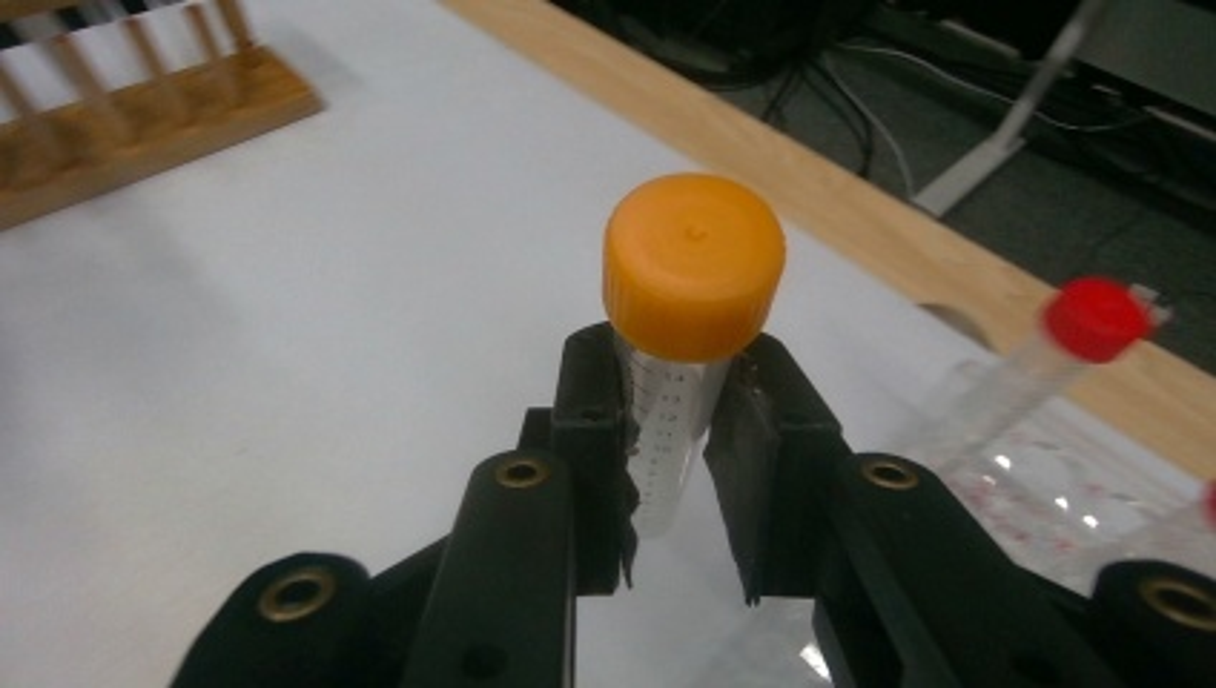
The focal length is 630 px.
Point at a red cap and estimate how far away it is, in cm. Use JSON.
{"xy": [1096, 319], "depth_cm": 15.3}
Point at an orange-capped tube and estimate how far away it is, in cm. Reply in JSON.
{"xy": [695, 239], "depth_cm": 5.7}
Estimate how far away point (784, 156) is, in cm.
42.5
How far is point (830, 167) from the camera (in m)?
0.42
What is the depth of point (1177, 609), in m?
0.05
